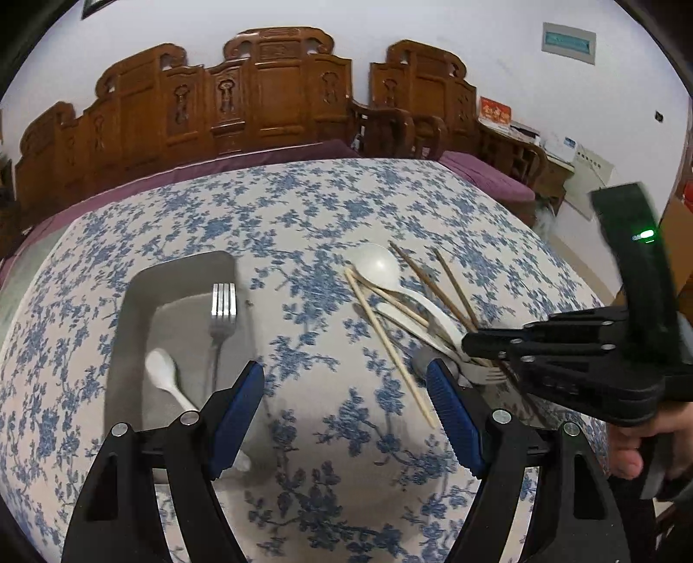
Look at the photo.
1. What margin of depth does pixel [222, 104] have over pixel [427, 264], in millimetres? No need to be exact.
540
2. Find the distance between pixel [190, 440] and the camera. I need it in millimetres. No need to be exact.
61
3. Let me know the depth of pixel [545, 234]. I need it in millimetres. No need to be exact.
1385
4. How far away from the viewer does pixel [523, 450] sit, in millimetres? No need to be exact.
55
